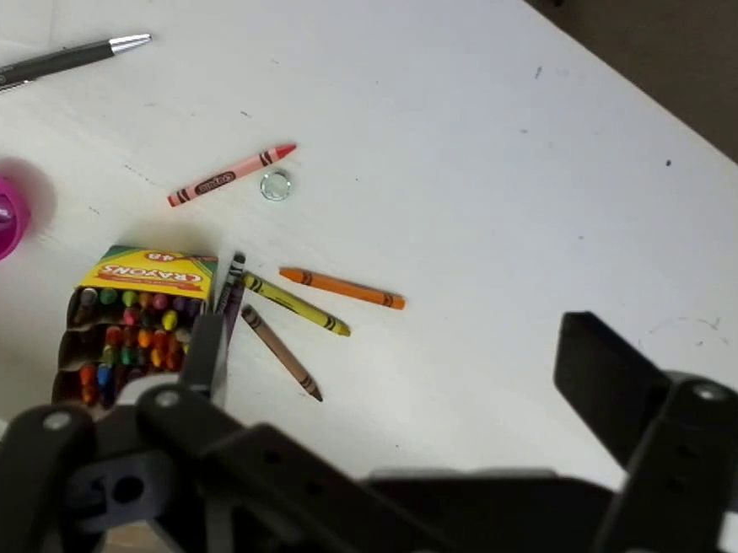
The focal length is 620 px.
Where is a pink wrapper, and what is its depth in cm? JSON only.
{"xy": [232, 176], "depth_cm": 41.0}
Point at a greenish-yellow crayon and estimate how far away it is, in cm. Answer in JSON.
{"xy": [298, 304], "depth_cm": 43.5}
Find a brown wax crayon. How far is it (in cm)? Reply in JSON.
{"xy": [282, 353], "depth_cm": 44.7}
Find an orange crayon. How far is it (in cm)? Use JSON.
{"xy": [342, 287], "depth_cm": 43.3}
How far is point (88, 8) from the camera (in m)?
0.385
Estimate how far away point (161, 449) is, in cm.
10.9
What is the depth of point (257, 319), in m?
0.437
